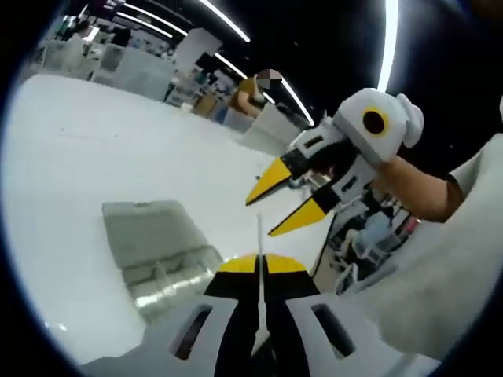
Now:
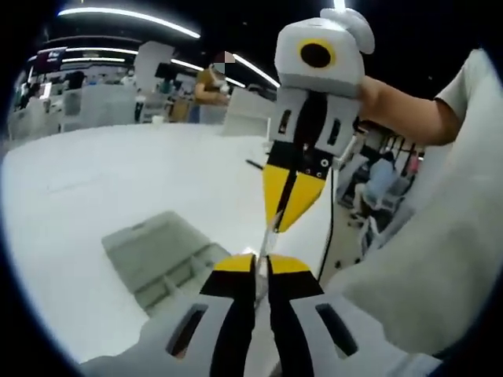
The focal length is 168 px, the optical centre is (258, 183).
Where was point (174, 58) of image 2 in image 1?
[219, 53]
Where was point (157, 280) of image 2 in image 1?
[149, 263]
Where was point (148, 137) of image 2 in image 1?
[173, 120]
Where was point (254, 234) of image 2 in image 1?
[246, 248]
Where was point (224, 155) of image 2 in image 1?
[238, 164]
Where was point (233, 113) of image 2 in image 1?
[257, 126]
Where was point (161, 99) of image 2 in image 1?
[192, 87]
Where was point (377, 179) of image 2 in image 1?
[371, 230]
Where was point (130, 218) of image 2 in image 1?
[135, 194]
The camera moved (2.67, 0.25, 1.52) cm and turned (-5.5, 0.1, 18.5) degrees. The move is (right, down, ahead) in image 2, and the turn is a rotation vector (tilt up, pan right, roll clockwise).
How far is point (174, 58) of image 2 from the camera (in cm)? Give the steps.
Same point in image 1: (219, 53)
Lens distortion: too large to triangulate
Depth by eye: about 307.5 cm
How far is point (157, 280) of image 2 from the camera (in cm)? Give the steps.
Same point in image 1: (149, 263)
Lens distortion: too large to triangulate
Depth by eye: about 15.6 cm
